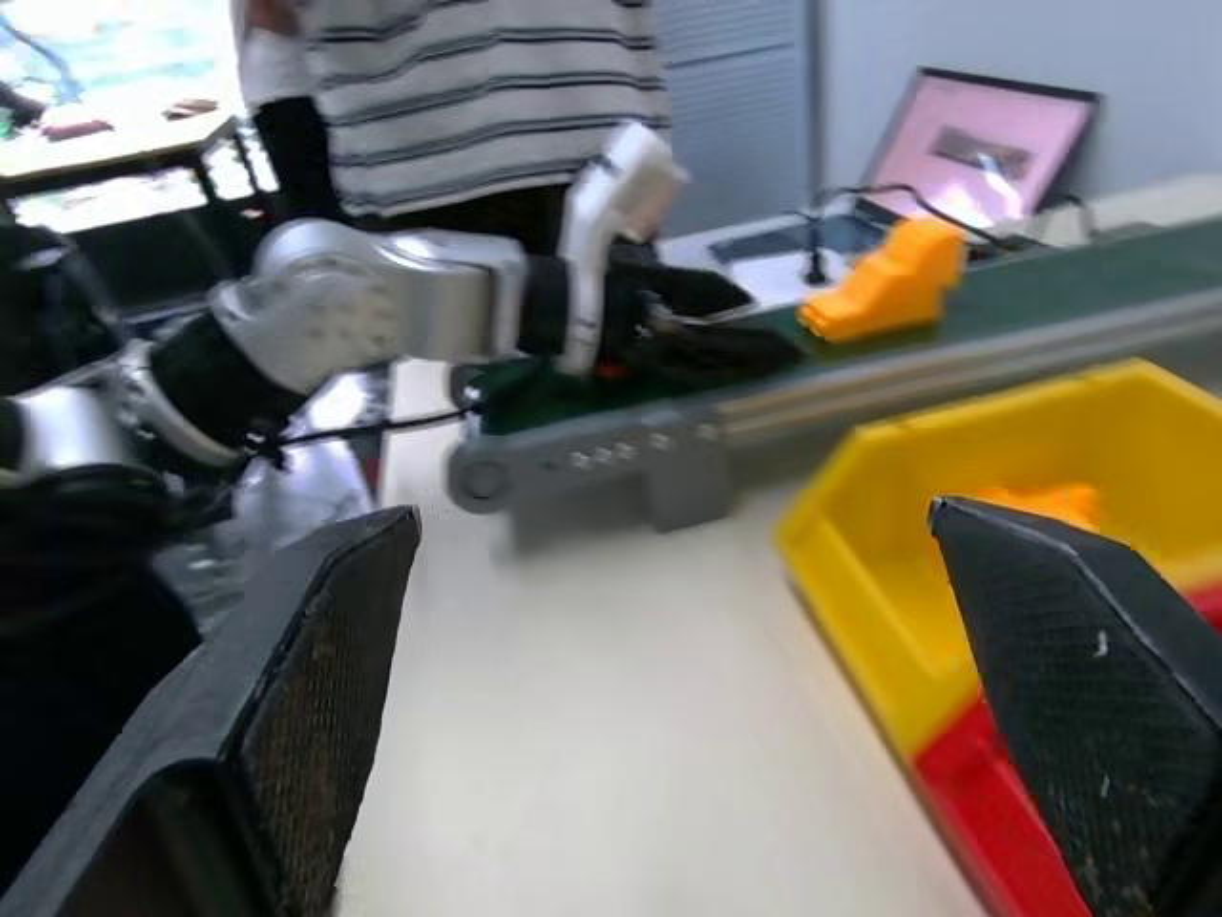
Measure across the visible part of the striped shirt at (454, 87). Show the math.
Physical span: about 39.9 cm
Edge pixels: (323, 113), (655, 49)
Apparent span = sqrt((655 - 323)^2 + (113 - 49)^2) = 338 px
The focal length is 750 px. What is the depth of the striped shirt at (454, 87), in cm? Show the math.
Depth = focal length * physical span / apparent span = 750 * 39.9 / 338 = 88.5 cm
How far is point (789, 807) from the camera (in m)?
0.261
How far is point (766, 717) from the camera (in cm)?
29.3
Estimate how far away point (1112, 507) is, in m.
0.335
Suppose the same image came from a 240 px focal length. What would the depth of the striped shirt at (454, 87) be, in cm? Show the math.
Depth = focal length * physical span / apparent span = 240 * 39.9 / 338 = 28.3 cm
